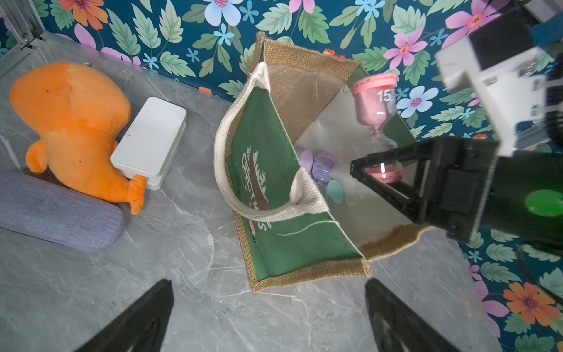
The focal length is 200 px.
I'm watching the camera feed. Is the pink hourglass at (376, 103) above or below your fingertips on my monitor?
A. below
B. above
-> B
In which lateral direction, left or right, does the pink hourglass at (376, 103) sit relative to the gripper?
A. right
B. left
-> A
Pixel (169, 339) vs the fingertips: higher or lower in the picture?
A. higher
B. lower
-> B
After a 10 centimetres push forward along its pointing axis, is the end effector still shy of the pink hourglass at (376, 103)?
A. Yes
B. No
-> A
